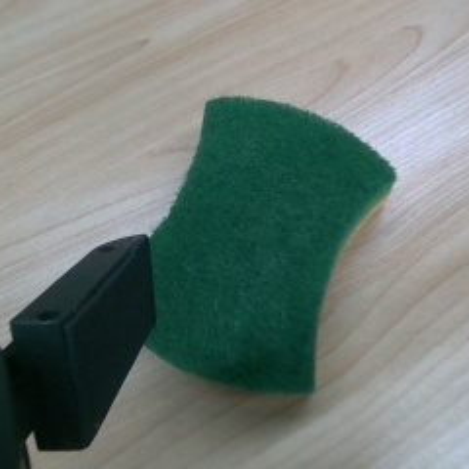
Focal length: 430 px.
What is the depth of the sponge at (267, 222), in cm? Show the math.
Real size: about 9.6 cm
Edges: (208, 377), (309, 114)
Apparent size = sqrt((309 - 208)^2 + (377 - 114)^2) = 282 px
Depth = focal length * real size / apparent size = 430 * 9.6 / 282 = 14.6 cm
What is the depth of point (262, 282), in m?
0.14
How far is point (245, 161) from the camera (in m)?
0.15
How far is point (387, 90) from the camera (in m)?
0.19
